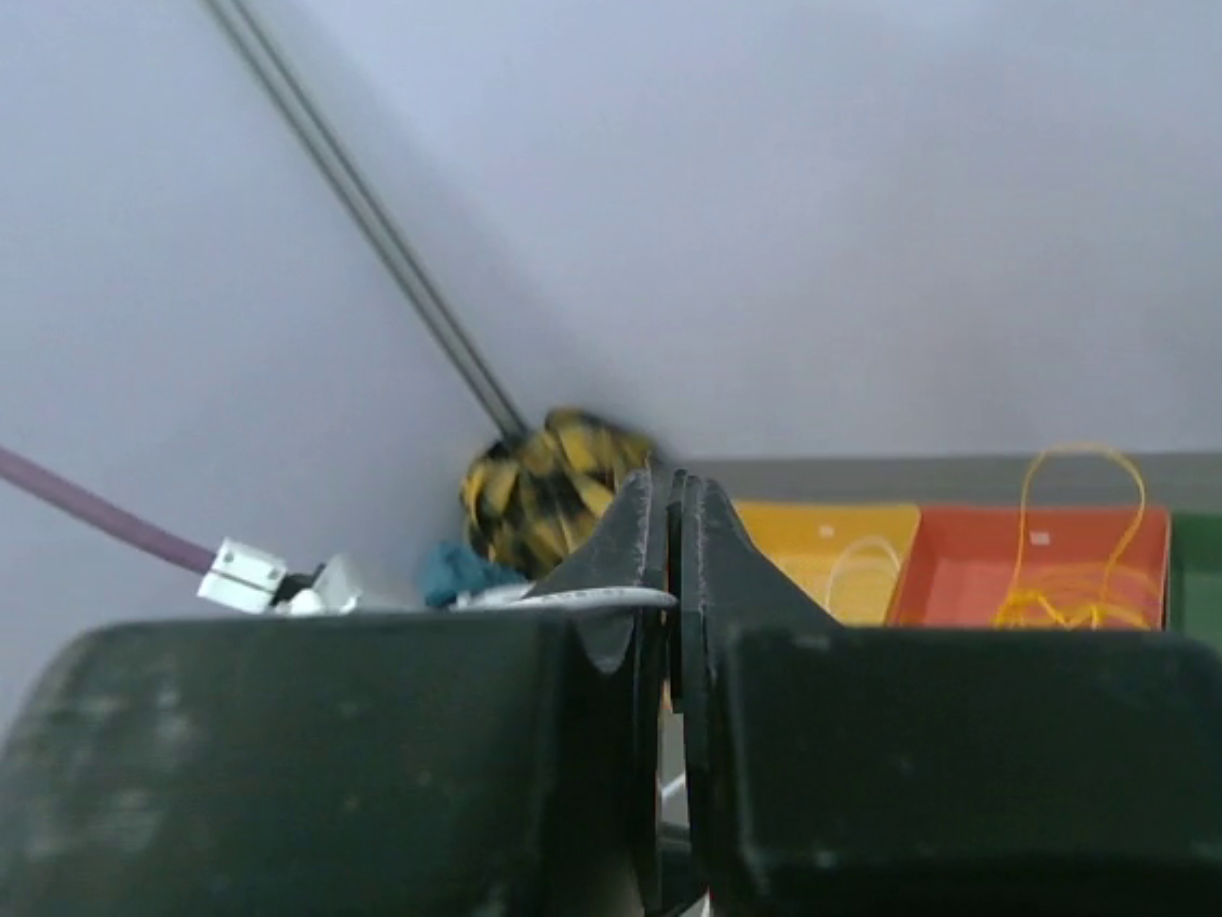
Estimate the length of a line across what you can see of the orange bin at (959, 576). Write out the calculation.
True size ~ 19.1 cm
Edge pixels: (907, 566), (1166, 566)
Size in pixels = 1166 - 907 = 259 px
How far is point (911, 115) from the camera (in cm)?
62.2
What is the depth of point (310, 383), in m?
0.87
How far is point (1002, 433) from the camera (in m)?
0.79
